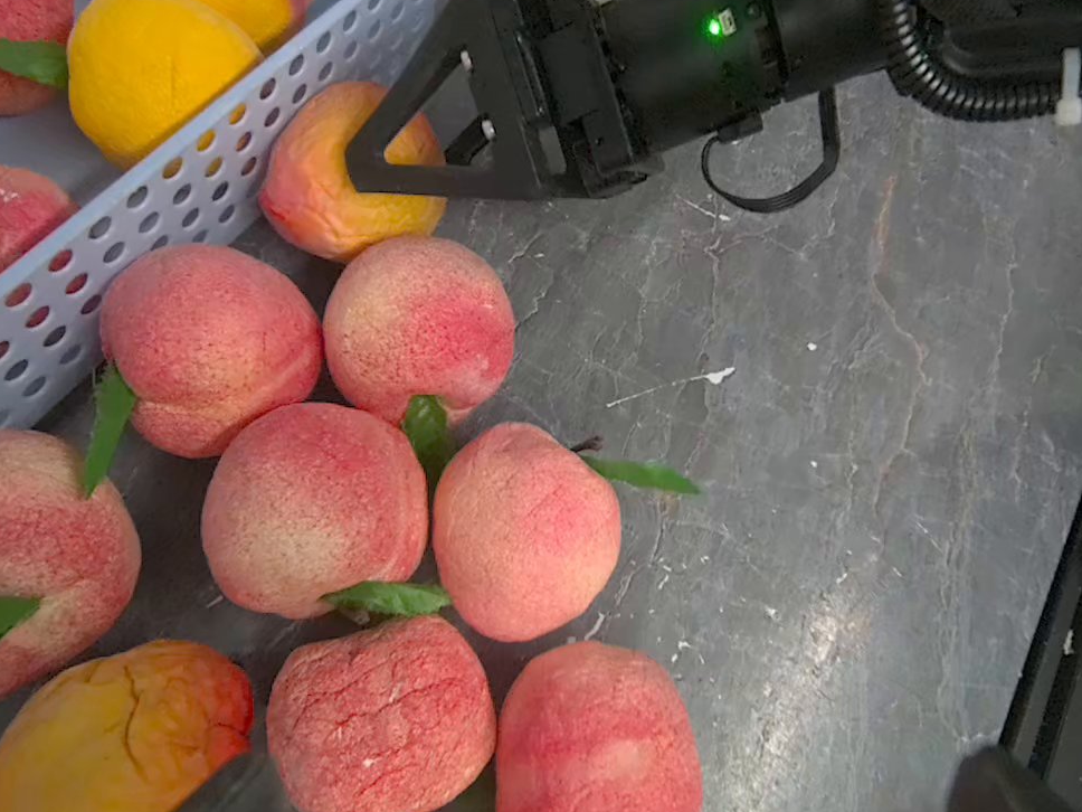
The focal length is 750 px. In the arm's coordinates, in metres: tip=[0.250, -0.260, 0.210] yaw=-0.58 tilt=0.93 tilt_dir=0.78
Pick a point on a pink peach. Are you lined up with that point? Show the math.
Pink peach: pixel (207, 324)
Going straight down, the gripper lands at: (475, 750)
Error right in the picture ≈ -0.097 m
Error up in the picture ≈ 0.116 m
Picture right, in the arm's axes = (cos(yaw), sin(yaw)) = (cos(-0.58), sin(-0.58)) = (0.836, -0.548)
Picture up, in the arm's axes = (-sin(yaw), cos(yaw)) = (0.548, 0.836)
Move = error right × picture right + error up × picture up = -0.097 × (0.836, -0.548) + 0.116 × (0.548, 0.836) = (-0.018, 0.150) m
New position = tip + move = (0.250, -0.260) + (-0.018, 0.150) = (0.232, -0.110) m
Length of the move = √((-0.018)² + 0.150²) = 0.151 m
Lined up (within 0.02 m)? 0.151 ≥ 0.02, so no
